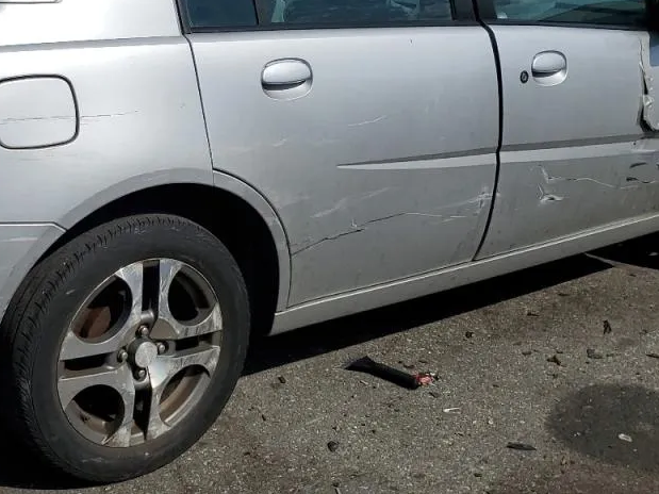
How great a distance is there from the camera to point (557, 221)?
13.0 ft

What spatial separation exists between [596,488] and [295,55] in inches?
56.1

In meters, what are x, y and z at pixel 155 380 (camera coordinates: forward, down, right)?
(2.92, 0.34, -0.45)

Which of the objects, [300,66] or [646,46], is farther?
[646,46]

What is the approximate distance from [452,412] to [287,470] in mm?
655

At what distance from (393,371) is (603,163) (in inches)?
40.0

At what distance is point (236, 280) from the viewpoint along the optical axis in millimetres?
2992

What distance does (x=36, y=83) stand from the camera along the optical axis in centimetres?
249

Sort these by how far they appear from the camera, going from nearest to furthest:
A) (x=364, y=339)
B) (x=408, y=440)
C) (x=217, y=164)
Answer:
(x=217, y=164) < (x=408, y=440) < (x=364, y=339)

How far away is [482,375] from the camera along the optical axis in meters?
3.84

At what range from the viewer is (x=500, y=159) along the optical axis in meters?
3.60

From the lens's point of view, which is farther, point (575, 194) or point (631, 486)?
point (575, 194)

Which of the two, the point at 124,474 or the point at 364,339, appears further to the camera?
the point at 364,339

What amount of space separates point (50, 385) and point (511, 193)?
5.50 ft

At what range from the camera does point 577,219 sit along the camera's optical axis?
4043mm

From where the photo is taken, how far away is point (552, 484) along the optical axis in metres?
3.21

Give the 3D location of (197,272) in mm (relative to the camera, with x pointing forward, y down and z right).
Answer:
(2897, 64, -338)

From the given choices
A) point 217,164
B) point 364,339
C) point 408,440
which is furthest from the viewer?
point 364,339

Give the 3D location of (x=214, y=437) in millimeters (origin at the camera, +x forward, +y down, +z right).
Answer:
(3274, 545, -332)

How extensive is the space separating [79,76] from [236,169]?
513 millimetres

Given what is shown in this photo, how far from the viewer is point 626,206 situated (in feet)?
13.9

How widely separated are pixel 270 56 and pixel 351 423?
3.77 feet

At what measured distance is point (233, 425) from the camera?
3.35 metres
